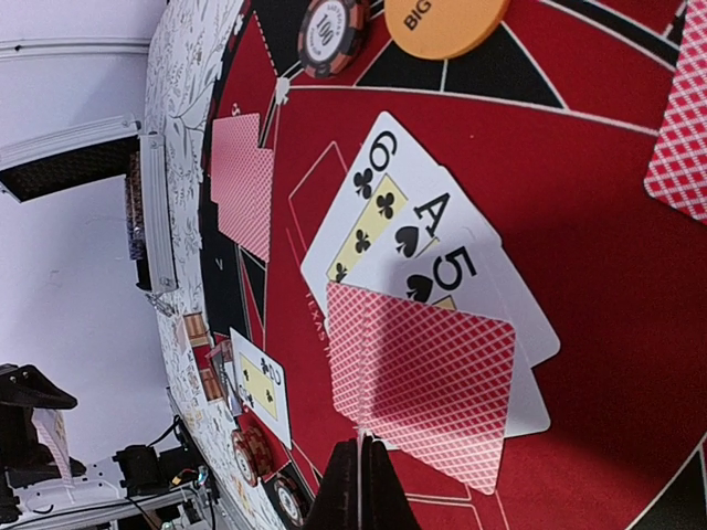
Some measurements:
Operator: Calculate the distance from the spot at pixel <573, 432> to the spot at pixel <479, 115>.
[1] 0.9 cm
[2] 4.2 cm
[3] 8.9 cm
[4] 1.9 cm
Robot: 3
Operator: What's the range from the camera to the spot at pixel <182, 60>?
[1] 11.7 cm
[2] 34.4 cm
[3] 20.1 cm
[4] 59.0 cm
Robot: 2
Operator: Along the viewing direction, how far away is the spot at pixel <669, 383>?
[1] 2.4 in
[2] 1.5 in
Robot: 1
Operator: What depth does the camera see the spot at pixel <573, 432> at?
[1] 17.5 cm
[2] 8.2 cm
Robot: 2
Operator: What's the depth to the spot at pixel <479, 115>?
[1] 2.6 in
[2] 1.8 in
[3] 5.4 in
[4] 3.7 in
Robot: 4
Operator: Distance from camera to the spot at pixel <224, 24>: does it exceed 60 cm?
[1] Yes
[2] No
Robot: 2
